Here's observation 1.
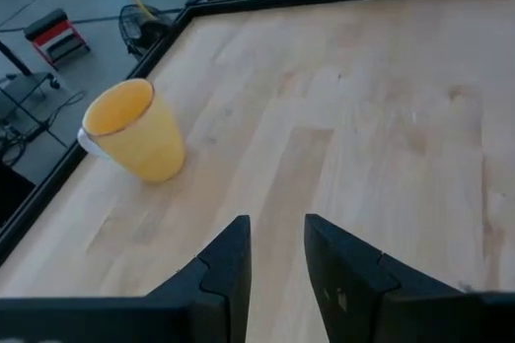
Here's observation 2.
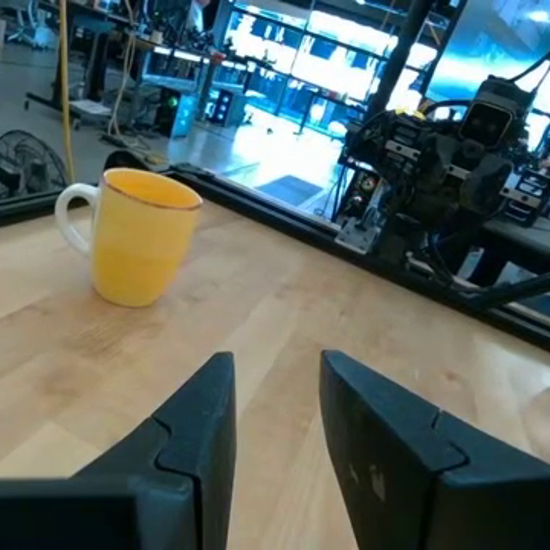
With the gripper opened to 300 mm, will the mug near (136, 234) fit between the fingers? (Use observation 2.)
yes

